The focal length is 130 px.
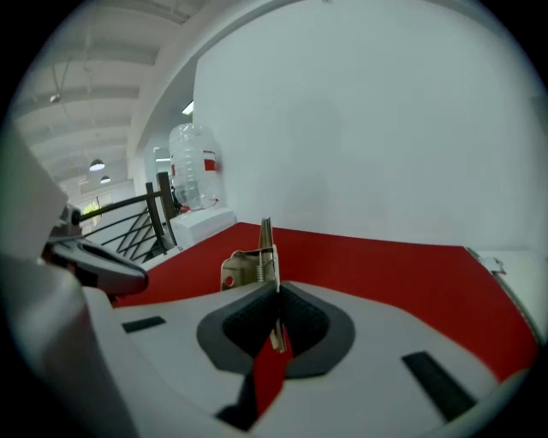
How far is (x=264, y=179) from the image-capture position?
59.4 cm

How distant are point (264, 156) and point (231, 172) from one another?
23.0 cm

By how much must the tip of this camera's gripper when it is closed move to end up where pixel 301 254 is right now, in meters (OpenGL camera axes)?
(0.092, -0.071, -0.307)

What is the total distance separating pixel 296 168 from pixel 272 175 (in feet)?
0.39

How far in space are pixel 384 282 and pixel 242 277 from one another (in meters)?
0.34

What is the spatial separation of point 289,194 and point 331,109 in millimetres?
378

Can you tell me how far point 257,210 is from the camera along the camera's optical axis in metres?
0.67

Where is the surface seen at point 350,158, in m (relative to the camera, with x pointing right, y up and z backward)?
(0.266, 0.209, -0.402)

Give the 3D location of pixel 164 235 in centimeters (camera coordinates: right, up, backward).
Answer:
(-263.3, -44.1, -248.3)

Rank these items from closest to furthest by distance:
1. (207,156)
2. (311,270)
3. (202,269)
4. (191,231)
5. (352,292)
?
(352,292) < (311,270) < (202,269) < (191,231) < (207,156)

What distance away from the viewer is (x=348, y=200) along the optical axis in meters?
0.45

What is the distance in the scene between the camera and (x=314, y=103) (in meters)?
0.39

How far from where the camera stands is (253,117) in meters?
0.52

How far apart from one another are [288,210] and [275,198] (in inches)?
3.25

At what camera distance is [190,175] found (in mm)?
563

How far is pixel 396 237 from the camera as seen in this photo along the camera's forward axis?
0.39 meters

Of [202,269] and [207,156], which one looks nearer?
[202,269]

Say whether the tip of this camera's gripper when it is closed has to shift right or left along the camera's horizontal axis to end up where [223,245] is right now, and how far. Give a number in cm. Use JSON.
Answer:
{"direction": "left", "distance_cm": 21.2}

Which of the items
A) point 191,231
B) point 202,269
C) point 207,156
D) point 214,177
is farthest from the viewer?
point 214,177

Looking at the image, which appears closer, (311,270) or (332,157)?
(311,270)

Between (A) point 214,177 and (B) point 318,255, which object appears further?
(A) point 214,177

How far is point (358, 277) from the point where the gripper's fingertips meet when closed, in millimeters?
300

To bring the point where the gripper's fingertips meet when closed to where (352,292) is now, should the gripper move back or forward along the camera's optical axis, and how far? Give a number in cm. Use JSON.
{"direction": "forward", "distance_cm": 13.9}

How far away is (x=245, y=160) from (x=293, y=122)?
292 millimetres

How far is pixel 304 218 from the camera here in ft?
1.82

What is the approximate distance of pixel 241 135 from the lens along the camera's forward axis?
58.3 centimetres

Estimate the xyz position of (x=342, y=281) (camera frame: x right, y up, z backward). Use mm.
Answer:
(165, -163, -283)
